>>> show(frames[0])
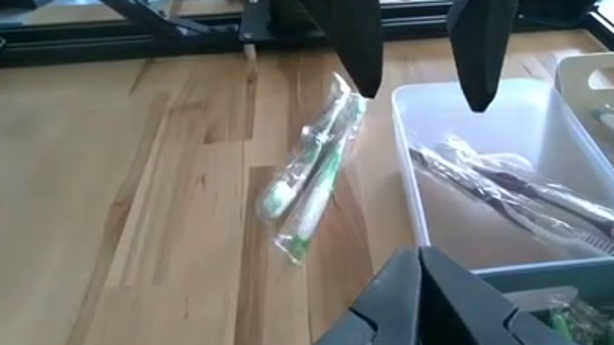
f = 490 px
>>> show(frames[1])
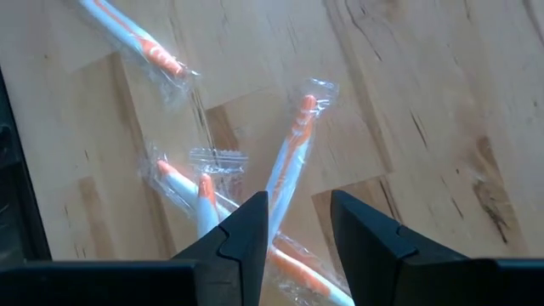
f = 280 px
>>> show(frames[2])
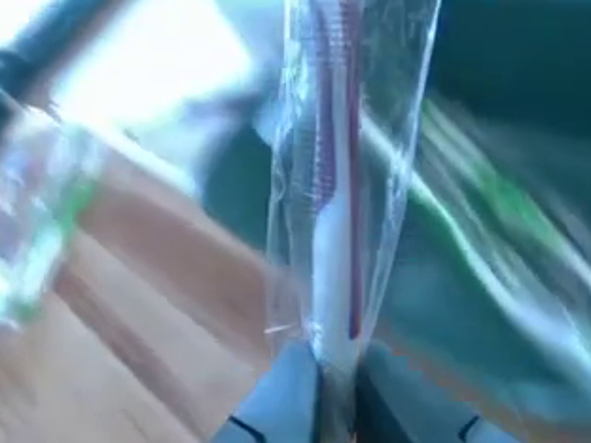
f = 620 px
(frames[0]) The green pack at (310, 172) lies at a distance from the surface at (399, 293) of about 0.321 m.
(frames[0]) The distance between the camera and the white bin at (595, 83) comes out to 0.373 m.
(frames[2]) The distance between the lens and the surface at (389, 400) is 0.078 m.
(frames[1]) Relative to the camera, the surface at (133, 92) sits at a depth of 0.168 m.
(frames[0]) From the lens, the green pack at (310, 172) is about 0.399 m away.
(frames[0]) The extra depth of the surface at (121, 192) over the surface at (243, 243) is 0.058 m.
